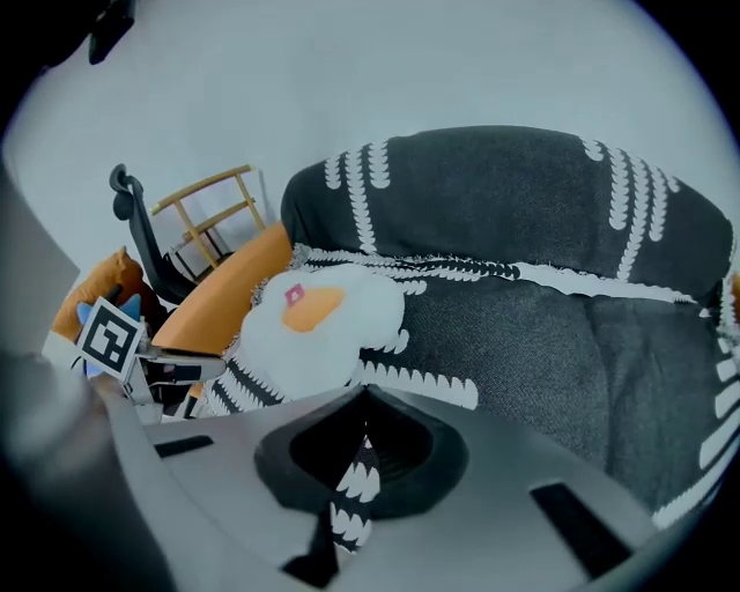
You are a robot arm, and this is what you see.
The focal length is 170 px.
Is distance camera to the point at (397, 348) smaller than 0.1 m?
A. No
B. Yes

A

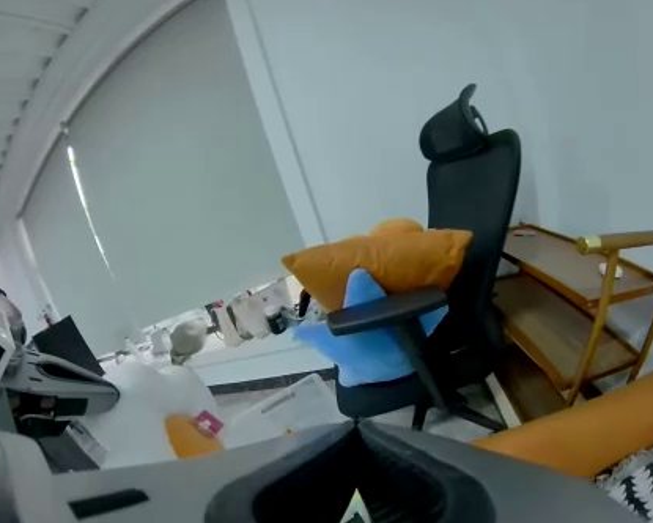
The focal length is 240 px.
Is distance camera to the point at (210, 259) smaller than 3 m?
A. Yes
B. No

A

